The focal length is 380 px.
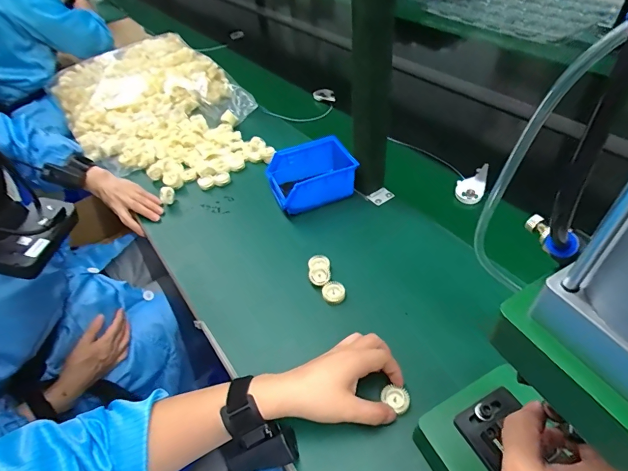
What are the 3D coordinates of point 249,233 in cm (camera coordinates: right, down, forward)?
(-11.4, -0.4, 67.3)

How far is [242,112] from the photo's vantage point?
2.922ft

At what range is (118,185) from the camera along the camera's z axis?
0.724m

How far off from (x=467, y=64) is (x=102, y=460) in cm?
166.7

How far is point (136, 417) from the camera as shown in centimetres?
37.0

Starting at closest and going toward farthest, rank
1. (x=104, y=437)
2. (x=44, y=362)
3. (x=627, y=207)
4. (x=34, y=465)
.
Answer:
(x=627, y=207) < (x=34, y=465) < (x=104, y=437) < (x=44, y=362)

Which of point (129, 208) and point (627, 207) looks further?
point (129, 208)

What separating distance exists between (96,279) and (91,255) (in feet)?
0.418

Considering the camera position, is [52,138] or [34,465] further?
[52,138]

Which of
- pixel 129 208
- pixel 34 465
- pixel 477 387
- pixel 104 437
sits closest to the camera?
pixel 34 465

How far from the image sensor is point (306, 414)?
1.293 feet

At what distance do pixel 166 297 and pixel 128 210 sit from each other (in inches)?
7.94

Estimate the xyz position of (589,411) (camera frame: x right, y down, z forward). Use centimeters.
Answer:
(14.0, 9.0, 19.5)

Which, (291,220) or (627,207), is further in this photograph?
(291,220)

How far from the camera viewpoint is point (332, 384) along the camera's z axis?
39.7 cm

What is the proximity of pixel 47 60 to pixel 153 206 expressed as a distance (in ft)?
2.344

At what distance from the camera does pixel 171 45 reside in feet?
3.289

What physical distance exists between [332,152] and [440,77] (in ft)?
1.121

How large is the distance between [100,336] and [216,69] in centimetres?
70.0

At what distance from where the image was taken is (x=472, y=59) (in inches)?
59.15

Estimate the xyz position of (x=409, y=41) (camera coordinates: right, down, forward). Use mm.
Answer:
(400, -816, 1613)

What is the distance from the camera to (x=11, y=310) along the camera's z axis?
0.493 m

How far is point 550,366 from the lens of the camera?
0.668 feet
